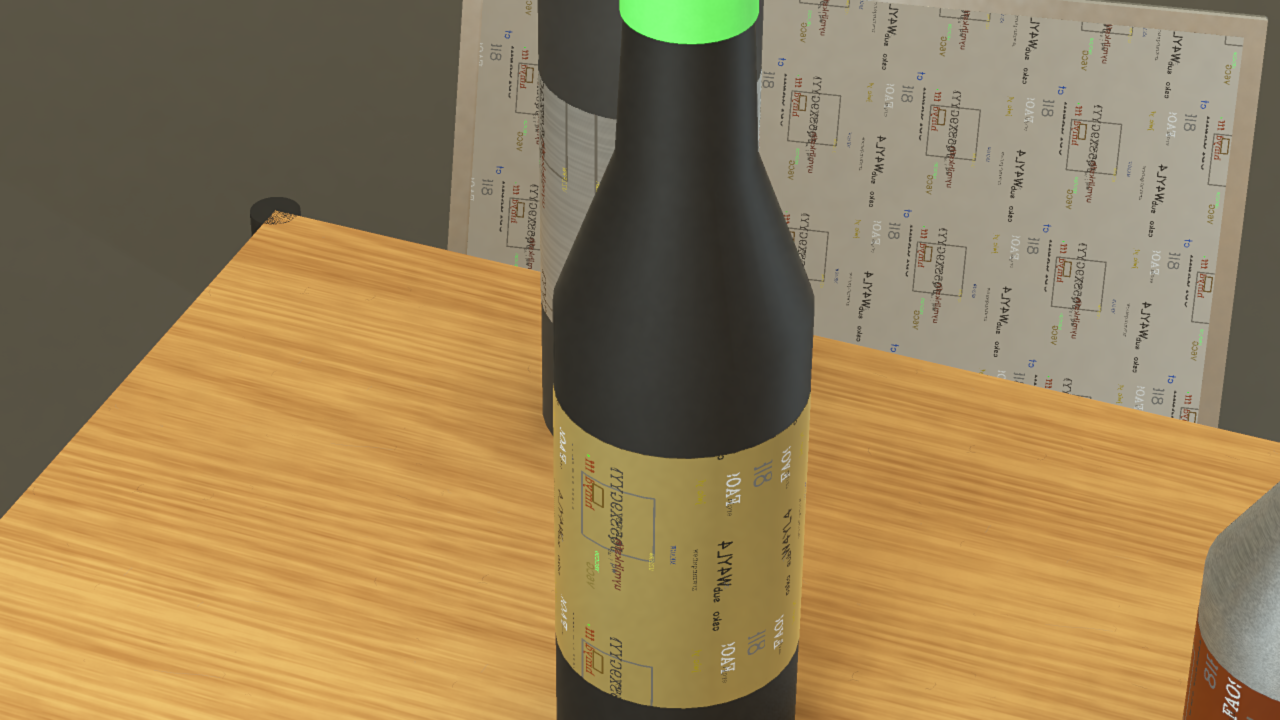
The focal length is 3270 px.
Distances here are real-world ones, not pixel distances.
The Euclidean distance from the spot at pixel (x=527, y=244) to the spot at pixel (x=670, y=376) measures seventy-two centimetres.
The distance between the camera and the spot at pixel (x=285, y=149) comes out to one hundred sixty-six centimetres.
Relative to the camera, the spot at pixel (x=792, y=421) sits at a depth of seventy-five centimetres.
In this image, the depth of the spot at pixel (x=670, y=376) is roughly seventy-two centimetres.
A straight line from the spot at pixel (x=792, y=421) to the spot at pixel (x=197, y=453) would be twenty-four centimetres long.
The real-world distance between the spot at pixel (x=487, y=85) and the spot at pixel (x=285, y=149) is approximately twenty-six centimetres.
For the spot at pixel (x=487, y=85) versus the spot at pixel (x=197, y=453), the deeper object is the spot at pixel (x=487, y=85).
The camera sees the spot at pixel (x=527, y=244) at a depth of one hundred forty-four centimetres.
